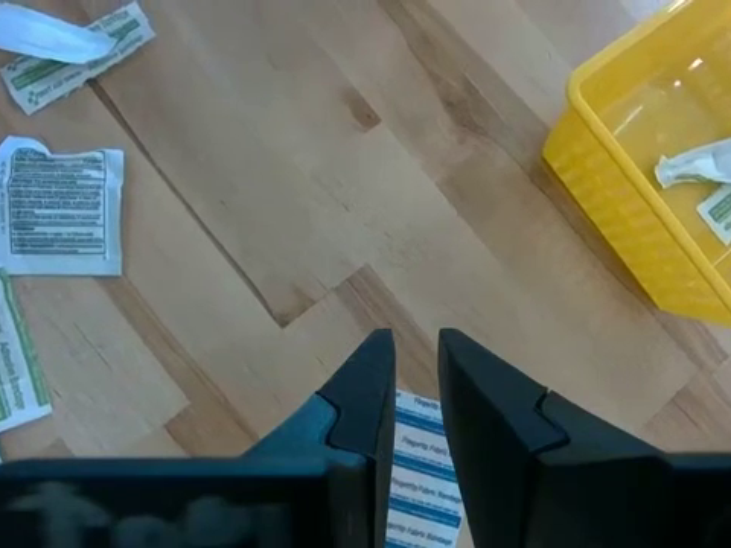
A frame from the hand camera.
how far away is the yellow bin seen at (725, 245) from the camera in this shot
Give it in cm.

21.7cm

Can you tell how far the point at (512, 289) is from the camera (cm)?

20.8cm

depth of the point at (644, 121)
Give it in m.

0.222m

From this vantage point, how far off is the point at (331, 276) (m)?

0.202m

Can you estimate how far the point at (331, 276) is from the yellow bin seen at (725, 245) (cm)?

17.7cm

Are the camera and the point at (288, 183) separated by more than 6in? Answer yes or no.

yes

